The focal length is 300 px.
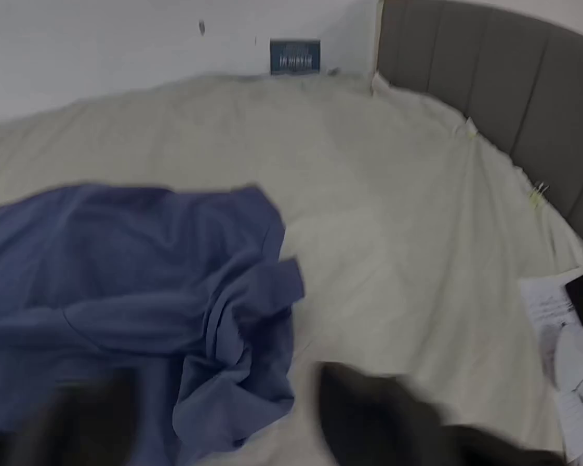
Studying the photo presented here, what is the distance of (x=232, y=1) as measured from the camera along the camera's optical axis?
75.1cm

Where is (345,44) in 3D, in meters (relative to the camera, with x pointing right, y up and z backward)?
(0.224, 0.667, -0.924)

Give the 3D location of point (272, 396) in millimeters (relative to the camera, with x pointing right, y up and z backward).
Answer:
(-9, -108, -177)

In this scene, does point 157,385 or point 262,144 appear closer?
point 157,385

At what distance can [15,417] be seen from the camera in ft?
0.428

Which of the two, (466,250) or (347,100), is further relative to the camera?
(347,100)

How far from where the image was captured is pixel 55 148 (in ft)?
1.496

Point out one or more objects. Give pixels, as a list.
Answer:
- crumpled cloth (234, 378)
- grey headboard (569, 141)

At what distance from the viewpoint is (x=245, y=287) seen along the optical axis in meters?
0.204

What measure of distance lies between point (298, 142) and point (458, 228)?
0.874 ft

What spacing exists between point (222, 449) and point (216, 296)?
0.355 feet

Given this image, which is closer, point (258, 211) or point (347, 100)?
point (258, 211)

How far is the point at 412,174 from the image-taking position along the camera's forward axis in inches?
15.78

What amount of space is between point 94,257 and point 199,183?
169 mm

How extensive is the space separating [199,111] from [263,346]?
0.527 meters

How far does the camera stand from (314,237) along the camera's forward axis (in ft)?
1.006

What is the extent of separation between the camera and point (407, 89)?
733 mm

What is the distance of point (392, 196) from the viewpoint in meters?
0.362
